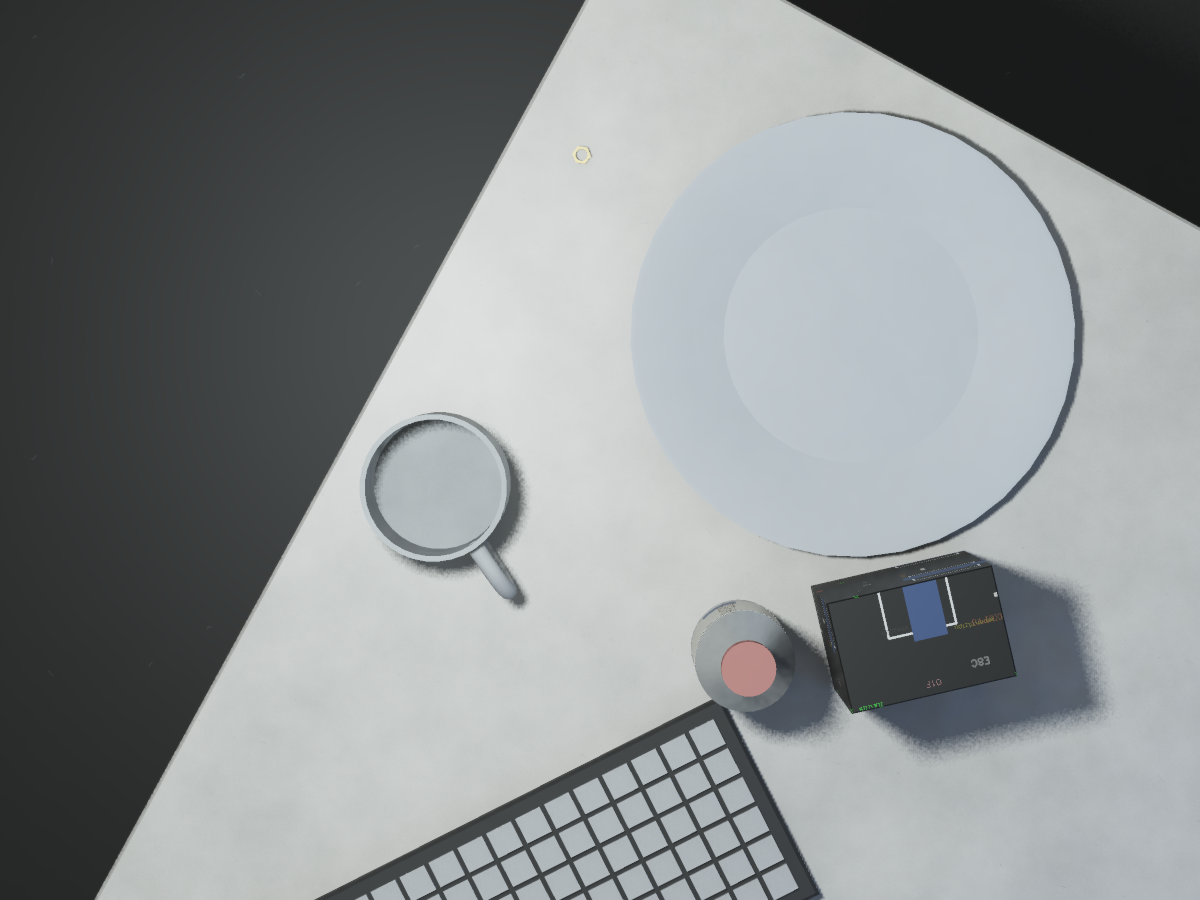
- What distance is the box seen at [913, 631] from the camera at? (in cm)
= 203
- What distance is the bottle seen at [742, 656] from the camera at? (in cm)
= 203
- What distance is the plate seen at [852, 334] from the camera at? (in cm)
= 218
